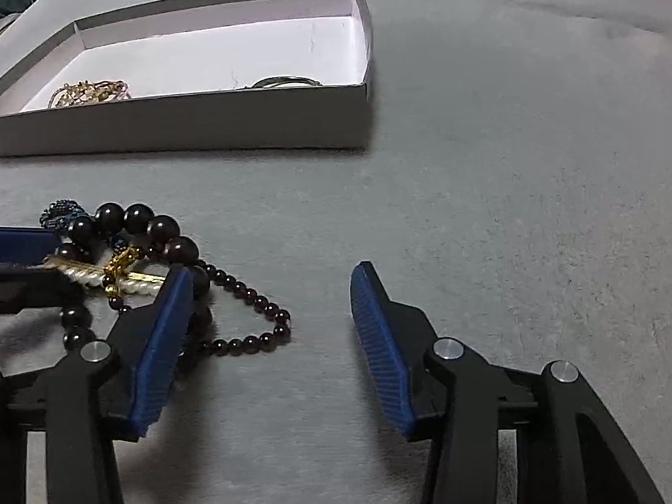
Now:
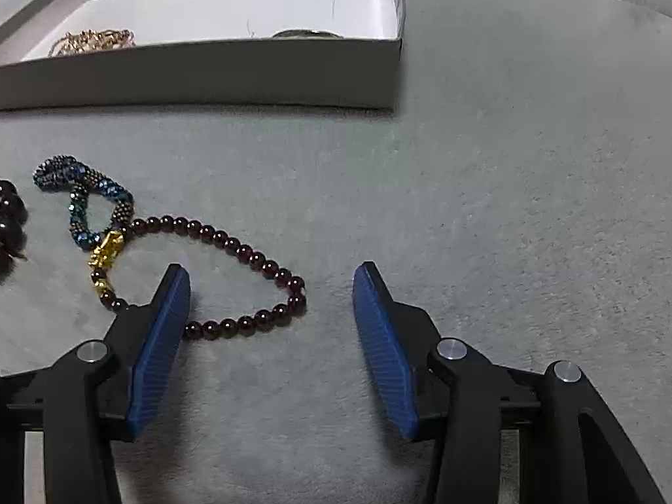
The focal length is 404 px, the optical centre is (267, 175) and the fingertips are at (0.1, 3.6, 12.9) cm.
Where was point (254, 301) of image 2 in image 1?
[241, 326]
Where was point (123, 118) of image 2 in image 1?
[119, 165]
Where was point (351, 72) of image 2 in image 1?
[324, 116]
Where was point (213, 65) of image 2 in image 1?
[199, 115]
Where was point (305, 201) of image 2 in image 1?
[285, 235]
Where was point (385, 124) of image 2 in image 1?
[357, 162]
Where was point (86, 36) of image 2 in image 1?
[83, 87]
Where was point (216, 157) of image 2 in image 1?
[205, 199]
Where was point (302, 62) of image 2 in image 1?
[280, 109]
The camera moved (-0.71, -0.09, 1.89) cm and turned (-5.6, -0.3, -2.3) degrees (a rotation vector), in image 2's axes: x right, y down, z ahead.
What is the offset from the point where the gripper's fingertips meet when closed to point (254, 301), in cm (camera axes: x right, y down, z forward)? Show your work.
Same point in image 1: (241, 326)
Lens distortion: too large to triangulate
Estimated depth ~ 12.5 cm
Right of the camera = (x - centre x) * depth / focal length = (254 - 267) * 12.5 / 404 = -0.4 cm
Down from the camera = (y - centre y) * depth / focal length = (301 - 175) * 12.5 / 404 = 3.9 cm
Offset = (right, down, depth) - fingertips = (-0.4, 3.9, 12.5) - (0.1, 3.6, 12.9) = (-0.5, 0.3, -0.4) cm
Would the fingertips close on that exact spot? yes
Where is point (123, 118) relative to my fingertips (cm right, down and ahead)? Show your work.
Same point in image 1: (119, 165)
Lens distortion: small
Without the rotation = (119, 165) rotated by (5.6, 0.3, 2.3) degrees = (122, 119)
Shift in x = 122 - 123 = -1 px, too small to triangulate
Estimated depth ~ 20.3 cm
Right of the camera ~ -7.7 cm
Down from the camera ~ -3.1 cm
Offset = (right, down, depth) - fingertips = (-7.7, -3.1, 20.3) - (0.1, 3.6, 12.9) = (-7.8, -6.7, 7.4) cm
Would the fingertips close on that exact spot? no
